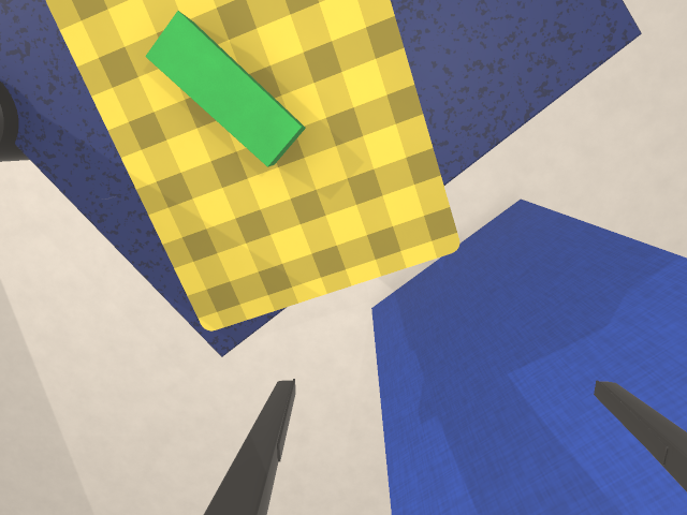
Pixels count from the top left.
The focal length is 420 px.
**Question:** What distance is the block located at (224, 89) from the camera at? Reply in plain English.
**Answer:** It's 13.8 inches away.

**Question:** I want the depth gap: how far behind the surface at (667, 157) is the surface at (147, 483)? Reply in plain English.
**Answer:** Something like 13.4 inches.

**Question:** Distance of the surface at (139, 127) from the lens? Reply in plain English.
**Answer:** It's about 15.4 inches away.

**Question:** Find which of the surface at (145, 461) and the surface at (598, 459) lies farther from the camera. Reply in plain English.
**Answer:** The surface at (145, 461) lies farther out.

**Question:** The surface at (542, 32) is how far from the camera? Reply in plain English.
**Answer:** It's 14.2 inches away.

**Question:** Between the surface at (147, 483) and the surface at (542, 32), how far is it? Reply in plain English.
**Answer:** They're about 67.0 inches apart.

**Question:** Tell me the distance from the viewpoint to the surface at (680, 410). Reply in plain English.
**Answer:** Roughly 16.6 inches.

**Question:** Find the distance between the surface at (598, 459) and the block located at (224, 89). Reply in plain English.
**Answer:** roughly 20.3 inches

